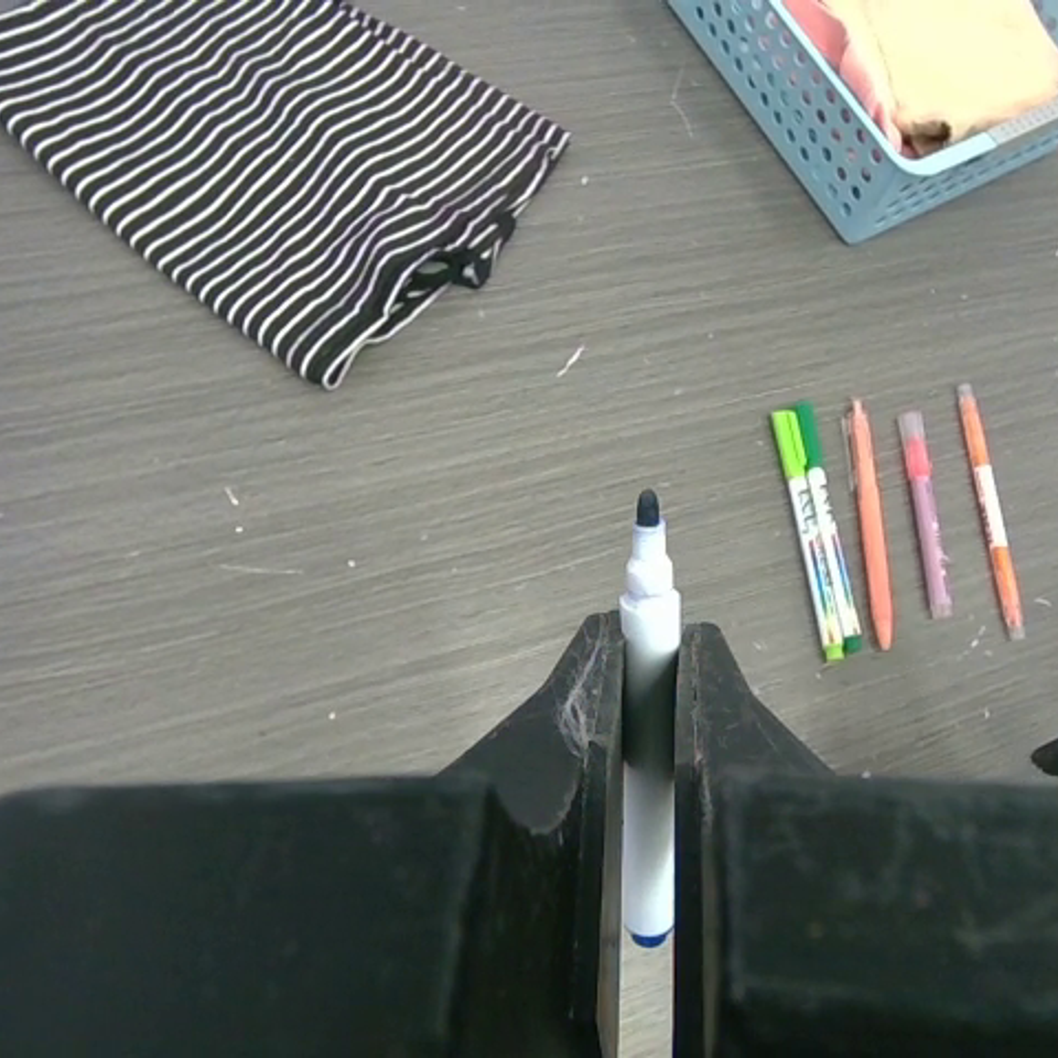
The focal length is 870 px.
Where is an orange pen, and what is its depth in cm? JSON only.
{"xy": [858, 428], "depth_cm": 48.7}
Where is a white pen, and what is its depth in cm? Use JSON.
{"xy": [653, 600], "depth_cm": 12.5}
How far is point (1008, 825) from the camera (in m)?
0.034
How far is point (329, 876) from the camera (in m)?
0.033
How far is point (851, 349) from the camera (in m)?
0.513
